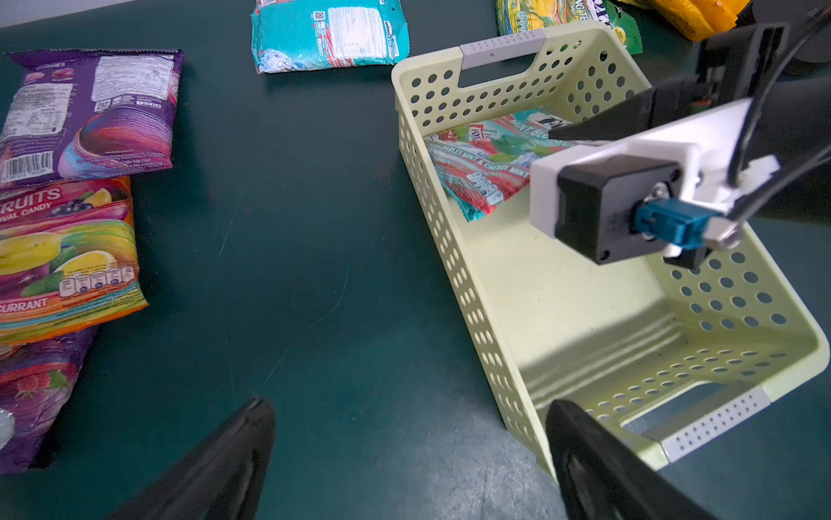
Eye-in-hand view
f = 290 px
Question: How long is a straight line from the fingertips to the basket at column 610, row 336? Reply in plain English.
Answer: Distance from the claw tips to the basket at column 610, row 336 is estimated at 24.3 centimetres.

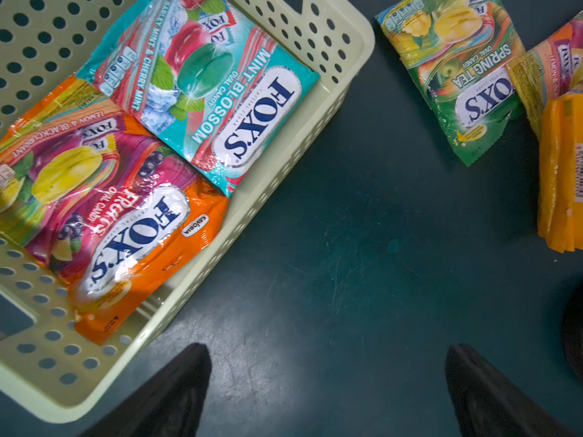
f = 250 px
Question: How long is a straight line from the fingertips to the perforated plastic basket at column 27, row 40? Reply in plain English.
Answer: Distance from the claw tips to the perforated plastic basket at column 27, row 40 is estimated at 28.2 centimetres.

